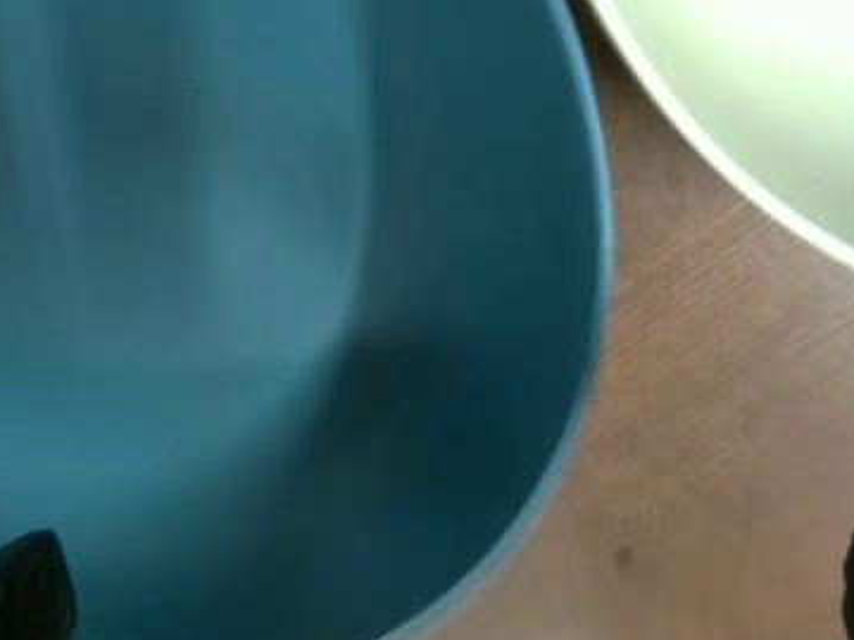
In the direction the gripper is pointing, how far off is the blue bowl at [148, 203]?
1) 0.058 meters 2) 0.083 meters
2
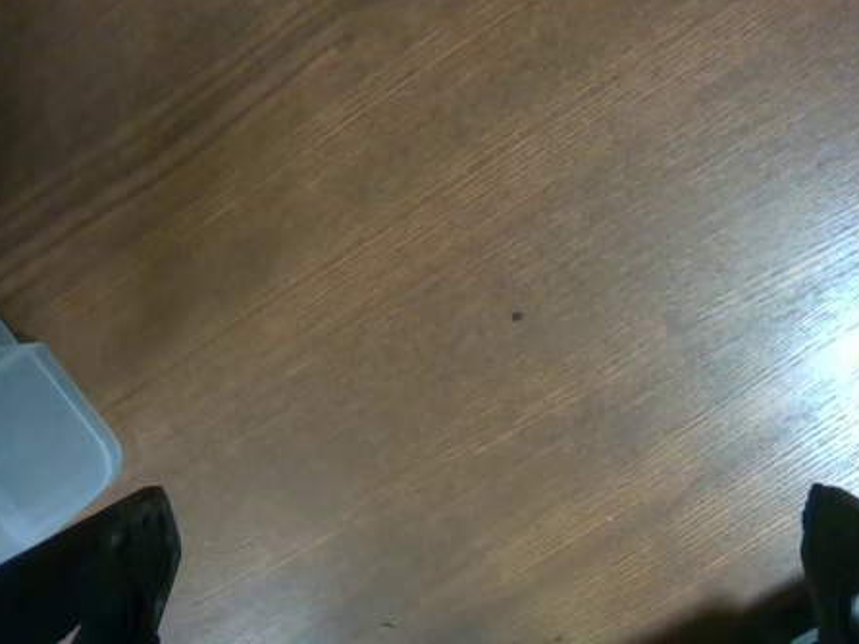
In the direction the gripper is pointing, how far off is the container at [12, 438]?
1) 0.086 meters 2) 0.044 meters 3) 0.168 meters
3
